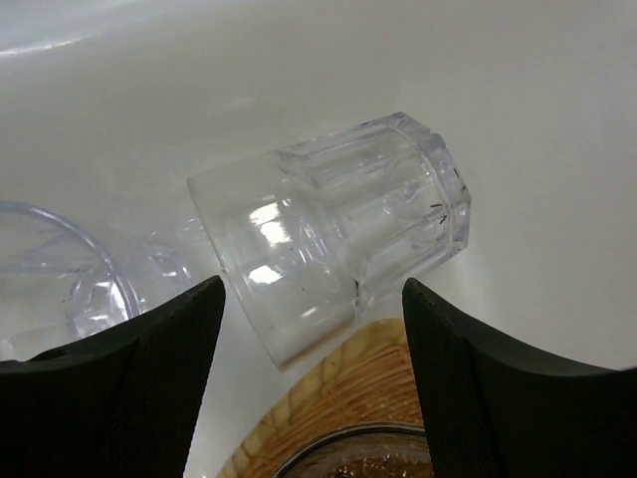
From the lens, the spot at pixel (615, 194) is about 8 inches away.
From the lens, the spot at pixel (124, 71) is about 8 inches away.
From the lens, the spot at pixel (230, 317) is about 8 inches away.
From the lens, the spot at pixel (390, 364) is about 6 inches away.
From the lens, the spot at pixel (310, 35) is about 8 inches away.
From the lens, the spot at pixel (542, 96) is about 8 inches away.
